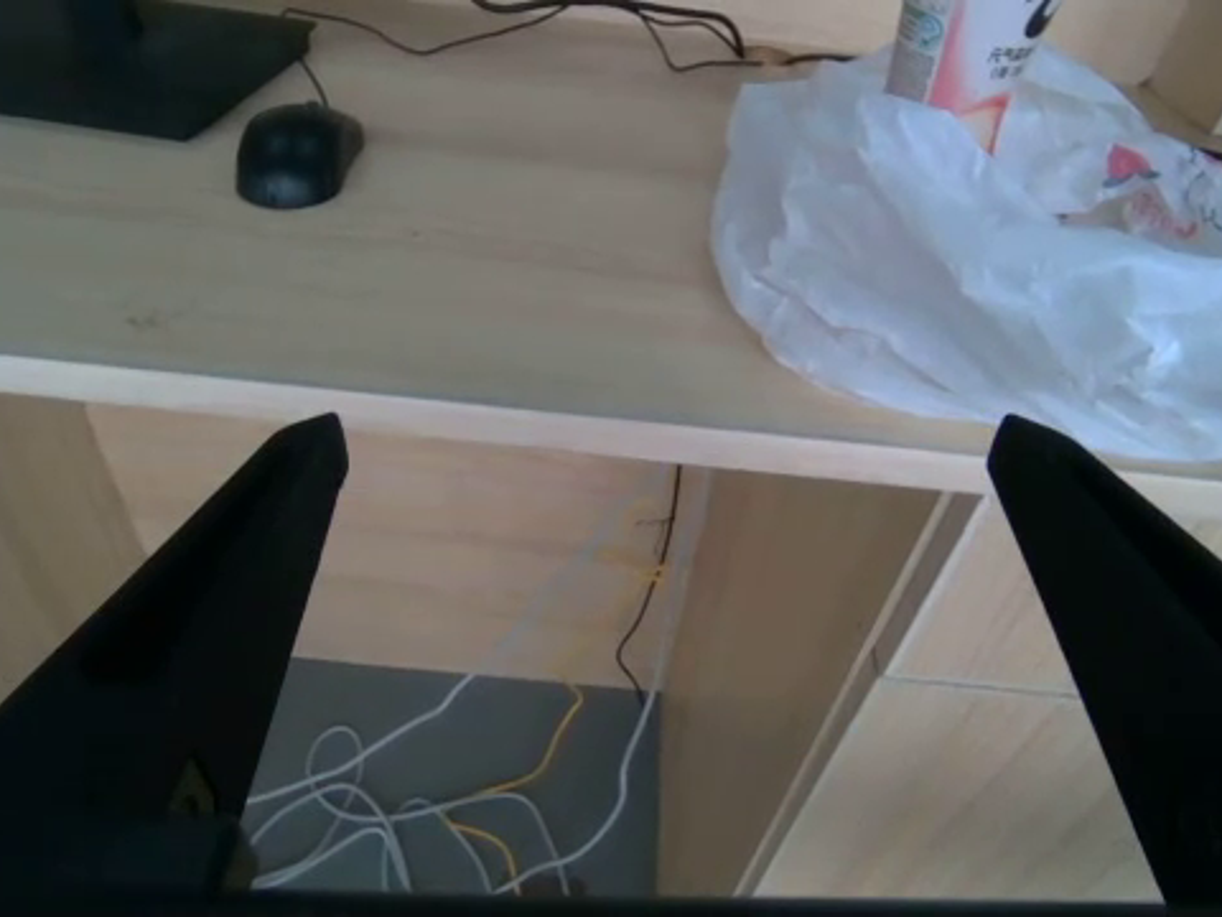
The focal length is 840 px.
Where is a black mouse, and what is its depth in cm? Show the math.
Location: (304, 138)
Endpoints: (238, 155), (357, 155)
Size in pixels = 357 − 238 = 119 px
Real size ≈ 5.7 cm
Depth = focal length × real size ÷ size in pixels = 840 × 5.7 ÷ 119 = 40.2 cm
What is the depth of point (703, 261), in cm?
40.1
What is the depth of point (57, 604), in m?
0.909
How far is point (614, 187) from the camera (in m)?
0.448
